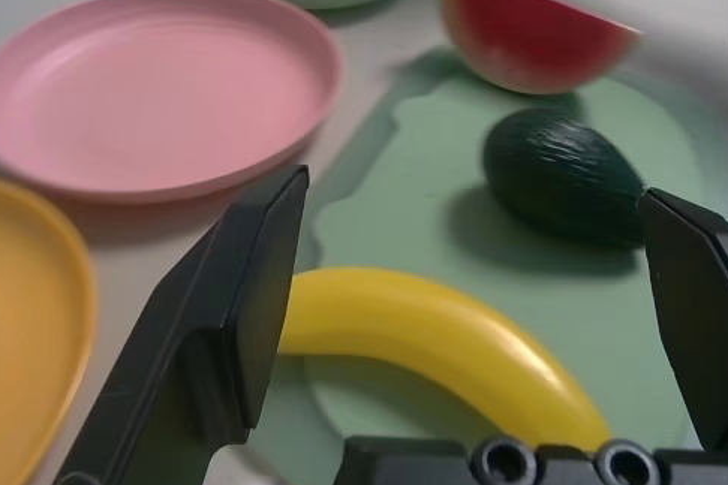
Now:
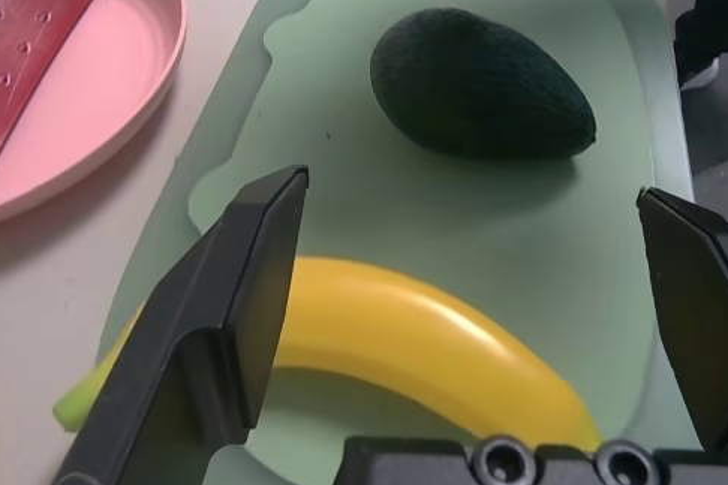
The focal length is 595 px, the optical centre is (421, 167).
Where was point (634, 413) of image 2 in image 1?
hidden
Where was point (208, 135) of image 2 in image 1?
[336, 174]
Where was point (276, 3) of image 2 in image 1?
[407, 86]
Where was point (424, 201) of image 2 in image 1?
[504, 263]
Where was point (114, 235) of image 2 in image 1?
hidden
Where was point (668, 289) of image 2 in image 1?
on the gripper
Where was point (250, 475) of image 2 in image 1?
[325, 442]
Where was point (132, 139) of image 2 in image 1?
[276, 165]
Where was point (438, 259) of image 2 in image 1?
[508, 312]
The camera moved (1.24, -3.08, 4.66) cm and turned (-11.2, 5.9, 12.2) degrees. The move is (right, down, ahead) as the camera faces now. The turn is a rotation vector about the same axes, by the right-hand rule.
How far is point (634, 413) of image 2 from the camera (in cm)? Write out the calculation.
In image 1: hidden, so can't triangulate
Estimated depth ≈ 19.8 cm
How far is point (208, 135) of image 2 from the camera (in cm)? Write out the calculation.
In image 1: (336, 174)
Lens distortion: small
Without the rotation = (336, 174) rotated by (11.2, -5.9, -12.2) degrees = (262, 82)
Shift in x = 262 - 208 = 54 px
Pixels from centre = 262 - 421 = -159 px
Depth = (focal length · move right - pixels from centre · move ahead) / shift = (595 · 1.24 - (-159) · 4.66) / 54 = (737.8 - (-740.94)) / 54 = 1478.74 / 54 = 27.4 cm
